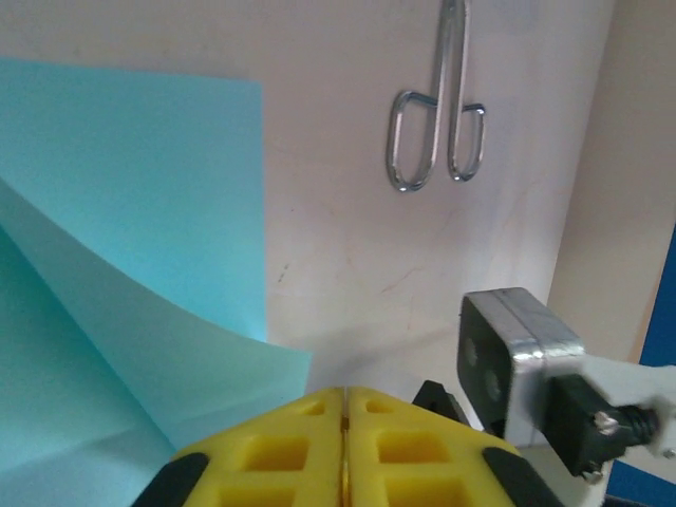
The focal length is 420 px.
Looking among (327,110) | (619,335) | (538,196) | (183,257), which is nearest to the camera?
(183,257)

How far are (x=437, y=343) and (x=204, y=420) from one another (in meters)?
0.190

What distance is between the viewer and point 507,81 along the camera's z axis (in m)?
0.295

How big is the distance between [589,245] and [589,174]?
0.354 ft

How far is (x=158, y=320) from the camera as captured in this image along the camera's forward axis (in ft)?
0.368

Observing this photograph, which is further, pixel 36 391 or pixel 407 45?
pixel 407 45

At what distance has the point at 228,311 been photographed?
0.134 metres

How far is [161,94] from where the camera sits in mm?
103

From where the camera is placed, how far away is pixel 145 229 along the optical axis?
0.349 feet

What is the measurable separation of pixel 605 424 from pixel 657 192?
24.32 inches

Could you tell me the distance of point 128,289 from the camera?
103 millimetres

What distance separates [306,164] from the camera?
0.149 metres

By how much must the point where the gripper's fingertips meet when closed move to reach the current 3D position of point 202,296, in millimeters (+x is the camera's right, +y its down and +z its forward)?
(-43, -22, 31)

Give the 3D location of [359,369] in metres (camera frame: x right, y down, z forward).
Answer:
(0.011, 0.058, 0.209)

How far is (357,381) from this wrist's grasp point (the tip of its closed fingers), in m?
0.120

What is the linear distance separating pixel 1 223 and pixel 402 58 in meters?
0.162

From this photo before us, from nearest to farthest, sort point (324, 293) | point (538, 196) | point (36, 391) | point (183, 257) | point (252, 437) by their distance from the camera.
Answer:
point (252, 437), point (36, 391), point (183, 257), point (324, 293), point (538, 196)

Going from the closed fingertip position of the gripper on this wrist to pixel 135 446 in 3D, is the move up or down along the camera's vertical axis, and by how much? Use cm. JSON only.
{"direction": "down", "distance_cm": 2.0}

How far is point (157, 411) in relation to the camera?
0.389 feet

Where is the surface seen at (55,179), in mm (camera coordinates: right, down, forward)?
(-61, -16, 88)

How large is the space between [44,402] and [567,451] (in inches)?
5.43

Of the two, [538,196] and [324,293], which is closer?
[324,293]

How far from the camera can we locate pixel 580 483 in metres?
0.124

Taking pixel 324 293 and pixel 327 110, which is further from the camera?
pixel 324 293

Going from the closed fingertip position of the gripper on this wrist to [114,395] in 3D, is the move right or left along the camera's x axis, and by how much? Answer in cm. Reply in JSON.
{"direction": "left", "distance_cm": 6.1}

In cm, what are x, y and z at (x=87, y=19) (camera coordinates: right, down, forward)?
(-5.3, -5.0, 8.7)
